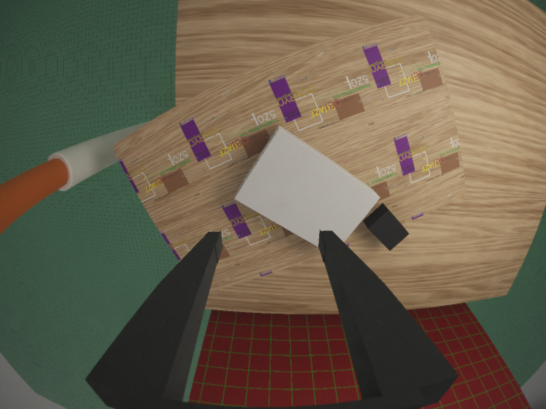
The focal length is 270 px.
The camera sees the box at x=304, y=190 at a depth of 45.6 centimeters.
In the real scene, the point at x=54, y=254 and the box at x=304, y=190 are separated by 185.3 centimeters, point to point.
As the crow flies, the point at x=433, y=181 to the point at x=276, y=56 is 38.9 centimeters.
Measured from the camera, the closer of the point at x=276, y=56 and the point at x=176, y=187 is the point at x=276, y=56.
